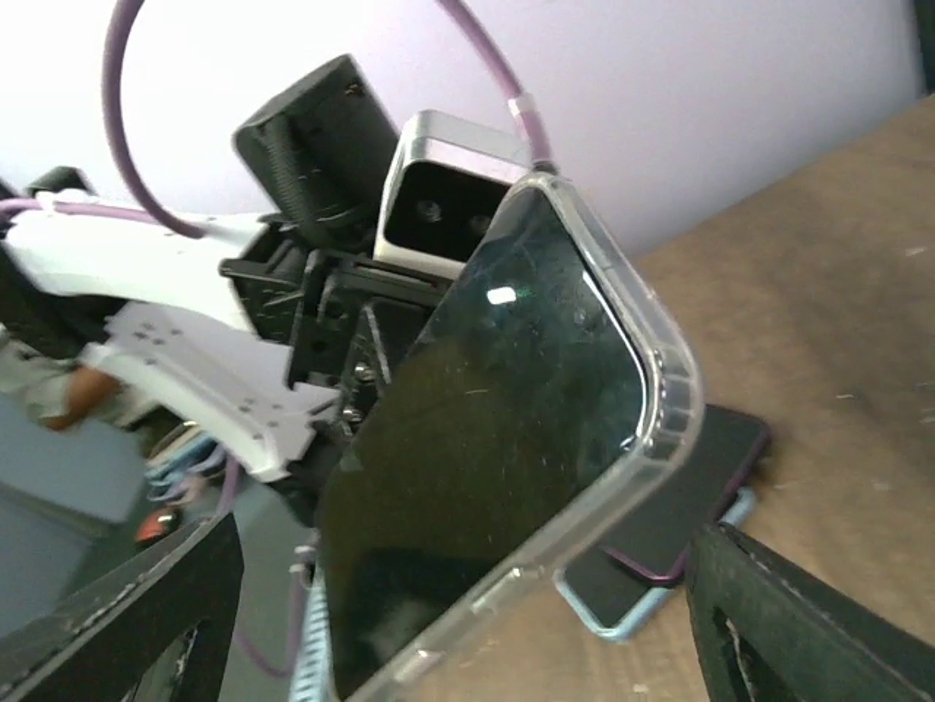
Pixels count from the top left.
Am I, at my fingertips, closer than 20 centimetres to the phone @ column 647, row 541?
no
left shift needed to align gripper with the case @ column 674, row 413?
no
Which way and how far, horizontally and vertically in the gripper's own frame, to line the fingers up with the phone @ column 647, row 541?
To line the gripper up with the phone @ column 647, row 541 in its own frame, it should move 12.9 centimetres to the right and 23.0 centimetres down.
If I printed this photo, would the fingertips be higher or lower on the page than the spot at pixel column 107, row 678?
In the photo, the fingertips appear higher than the spot at pixel column 107, row 678.
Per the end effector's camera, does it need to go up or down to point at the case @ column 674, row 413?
To face the case @ column 674, row 413 head-on, the arm should shift in its camera frame up.
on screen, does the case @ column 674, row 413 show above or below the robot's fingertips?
In the camera image, the case @ column 674, row 413 is above the robot's fingertips.
